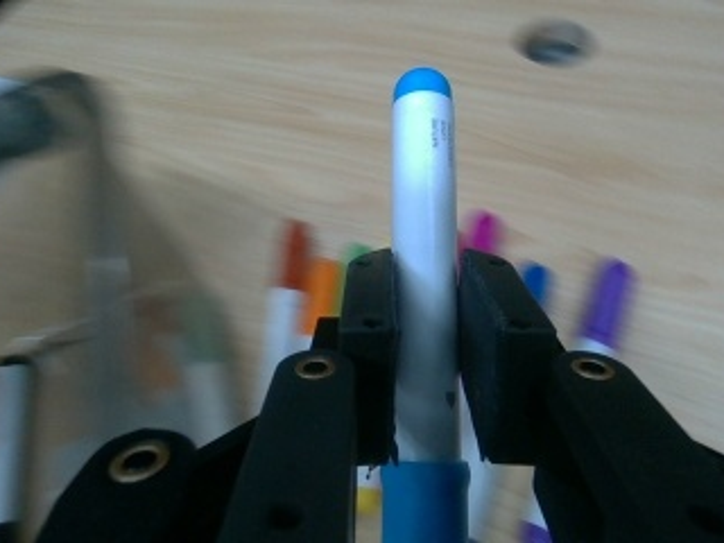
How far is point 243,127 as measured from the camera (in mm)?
354

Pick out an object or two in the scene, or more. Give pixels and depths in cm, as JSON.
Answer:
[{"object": "blue cap", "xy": [426, 498], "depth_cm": 8.4}]

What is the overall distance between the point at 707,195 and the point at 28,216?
0.429 m

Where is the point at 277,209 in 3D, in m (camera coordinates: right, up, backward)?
(-0.052, 0.039, -0.308)

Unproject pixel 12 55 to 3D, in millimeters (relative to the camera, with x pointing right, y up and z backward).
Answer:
(-332, 206, -475)

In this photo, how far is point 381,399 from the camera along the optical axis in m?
0.076

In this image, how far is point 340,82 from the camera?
0.358 metres

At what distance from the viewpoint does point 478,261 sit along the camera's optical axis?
0.305 feet

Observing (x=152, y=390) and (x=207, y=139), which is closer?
(x=152, y=390)

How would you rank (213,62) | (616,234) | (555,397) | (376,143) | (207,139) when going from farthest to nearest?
(213,62)
(207,139)
(376,143)
(616,234)
(555,397)

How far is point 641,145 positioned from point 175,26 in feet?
1.304

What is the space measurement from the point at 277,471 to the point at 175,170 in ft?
1.081

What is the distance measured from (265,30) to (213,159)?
14.4 cm

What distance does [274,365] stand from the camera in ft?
0.789

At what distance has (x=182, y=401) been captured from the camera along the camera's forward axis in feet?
0.834

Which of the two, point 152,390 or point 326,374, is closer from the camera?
point 326,374

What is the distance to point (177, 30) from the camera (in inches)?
17.30

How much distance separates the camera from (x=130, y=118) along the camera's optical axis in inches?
15.21
